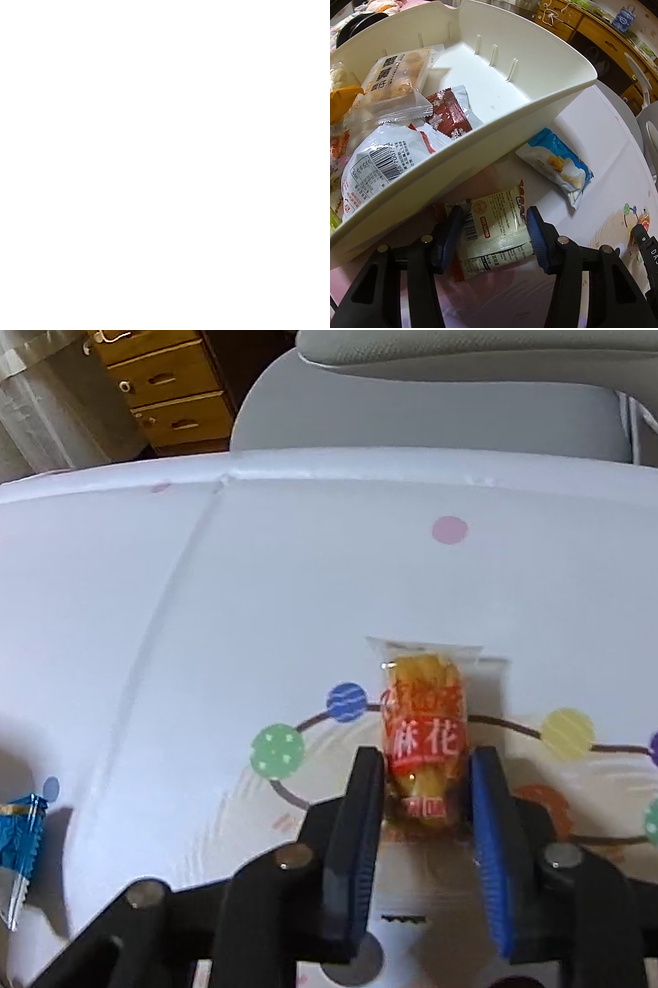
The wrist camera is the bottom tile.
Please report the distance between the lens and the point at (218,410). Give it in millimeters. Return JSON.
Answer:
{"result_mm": 1116}
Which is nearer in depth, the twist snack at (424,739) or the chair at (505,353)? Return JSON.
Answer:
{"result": "twist snack"}
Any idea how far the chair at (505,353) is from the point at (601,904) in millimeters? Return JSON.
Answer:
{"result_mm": 243}
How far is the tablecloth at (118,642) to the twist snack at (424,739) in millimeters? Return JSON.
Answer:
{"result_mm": 132}
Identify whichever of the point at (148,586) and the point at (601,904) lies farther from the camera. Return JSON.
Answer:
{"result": "point at (148,586)"}
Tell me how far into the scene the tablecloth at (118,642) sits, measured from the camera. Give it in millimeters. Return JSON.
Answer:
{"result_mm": 187}
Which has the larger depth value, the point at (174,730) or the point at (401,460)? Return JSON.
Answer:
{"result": "point at (401,460)"}
